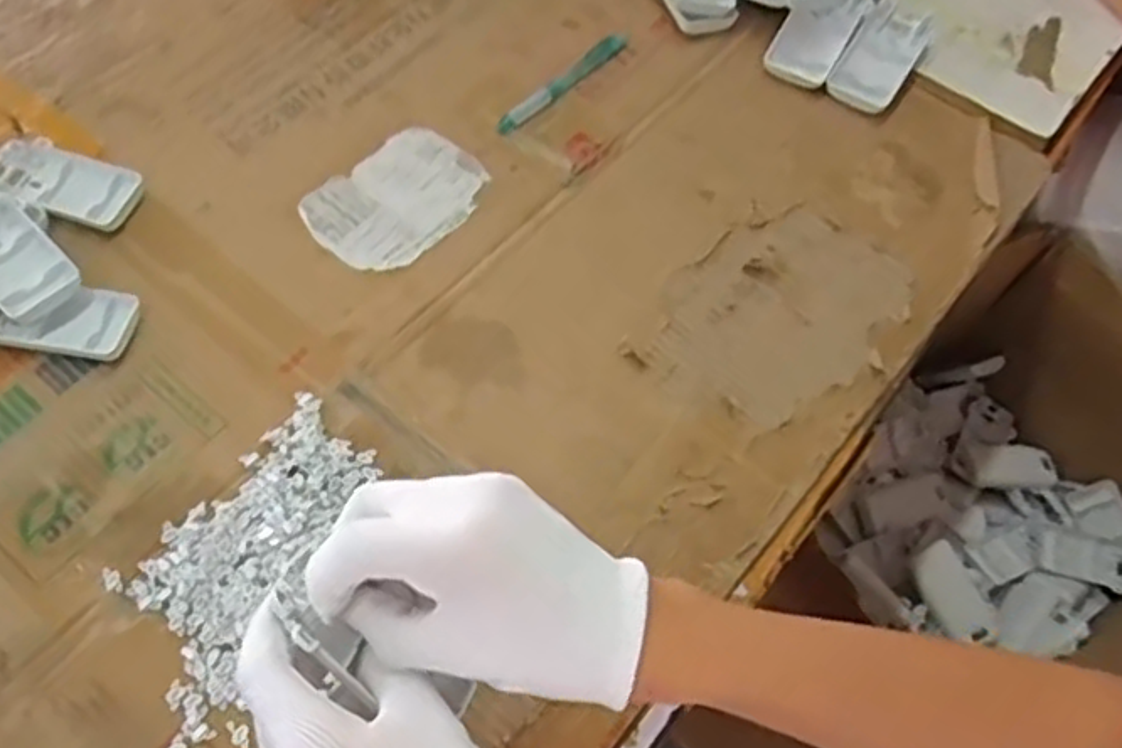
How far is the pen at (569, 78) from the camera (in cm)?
67.3
